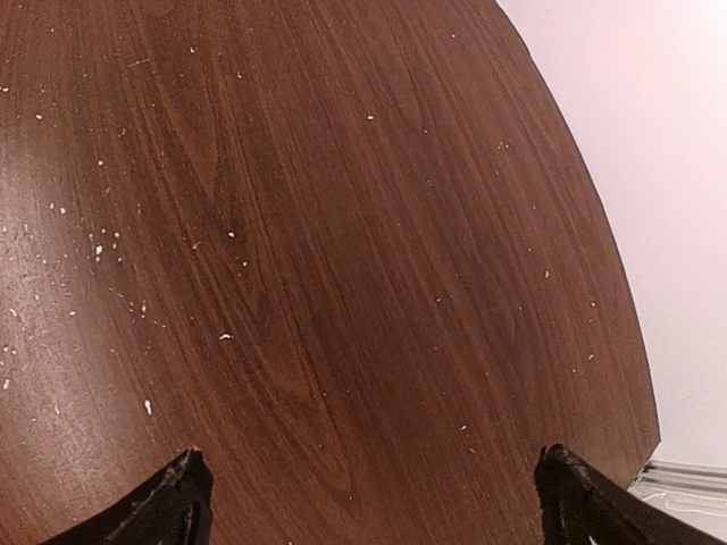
pixel (138, 81) to pixel (173, 42) straight line (inches) ... 1.8
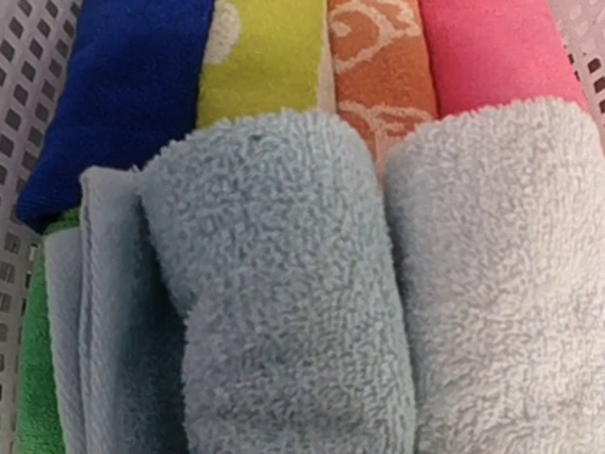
pixel (98, 381) to pixel (239, 3) straight line (inches) ... 5.8
